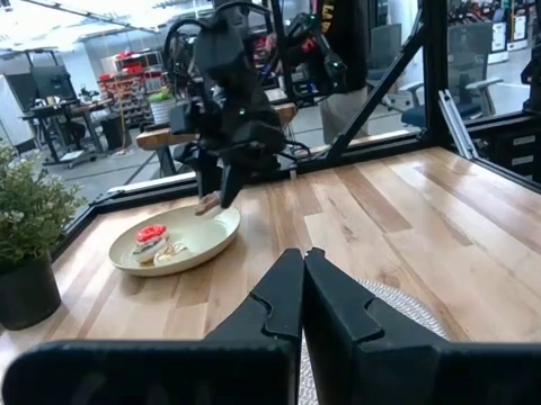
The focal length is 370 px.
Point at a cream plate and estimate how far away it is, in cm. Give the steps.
Pixel: (204, 234)
Edges: (111, 259), (239, 222)
Apparent size = √((239 − 111)² + (259 − 222)²) = 133 px
Actual size ≈ 19.3 cm
Depth = focal length × actual size / apparent size = 370 × 19.3 / 133 = 53.7 cm
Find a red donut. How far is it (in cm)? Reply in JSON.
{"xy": [153, 231], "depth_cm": 58.2}
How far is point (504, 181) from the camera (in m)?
0.563
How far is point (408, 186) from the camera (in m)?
0.622
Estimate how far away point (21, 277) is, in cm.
41.1
